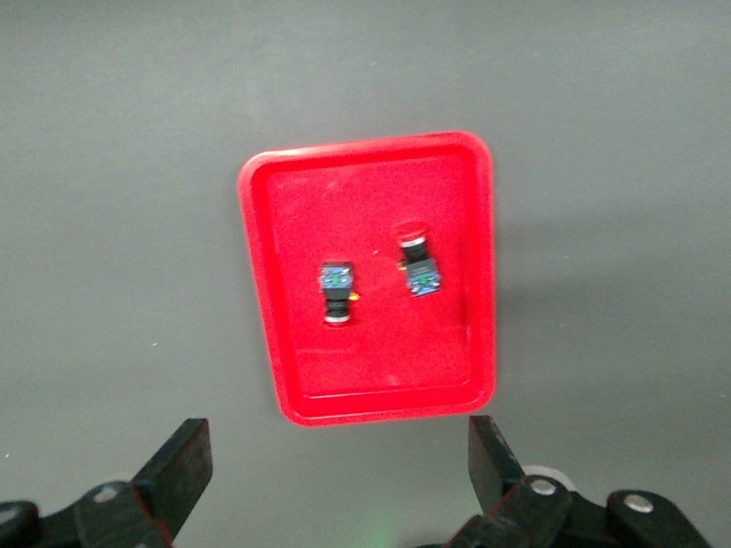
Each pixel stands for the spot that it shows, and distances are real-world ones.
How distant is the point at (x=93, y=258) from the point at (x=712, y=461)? 84.6 cm
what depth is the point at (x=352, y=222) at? 50.2 cm
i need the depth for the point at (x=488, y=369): 53.6 cm
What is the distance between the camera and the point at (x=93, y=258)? 51.4 cm
